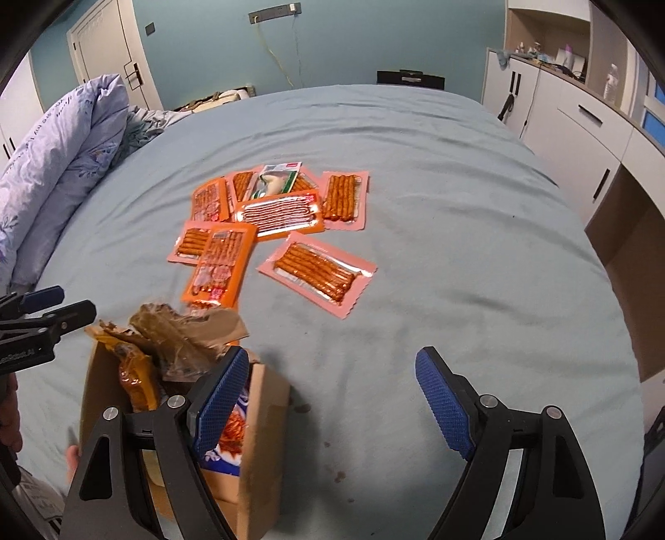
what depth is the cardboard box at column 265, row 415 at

about 6.3 inches

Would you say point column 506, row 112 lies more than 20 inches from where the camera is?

yes

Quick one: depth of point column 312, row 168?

about 15.4 inches

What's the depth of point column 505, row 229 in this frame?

about 11.3 inches

